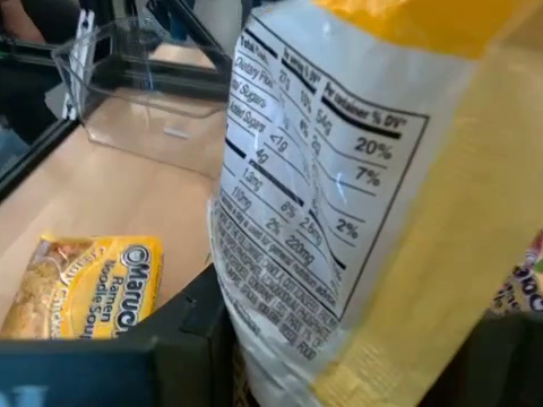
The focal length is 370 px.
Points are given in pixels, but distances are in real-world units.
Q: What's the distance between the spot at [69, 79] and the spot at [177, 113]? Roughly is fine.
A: My estimate is 15cm.
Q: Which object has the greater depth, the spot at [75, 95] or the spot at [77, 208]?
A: The spot at [75, 95] is further.
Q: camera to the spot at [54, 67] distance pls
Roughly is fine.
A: Looks like 54cm.
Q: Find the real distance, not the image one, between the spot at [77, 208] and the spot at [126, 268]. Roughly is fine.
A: roughly 13cm
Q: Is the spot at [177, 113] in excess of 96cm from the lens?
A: no
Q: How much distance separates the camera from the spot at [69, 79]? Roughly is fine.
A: About 47cm.
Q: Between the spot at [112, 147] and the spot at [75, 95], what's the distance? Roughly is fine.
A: Roughly 11cm in a straight line.
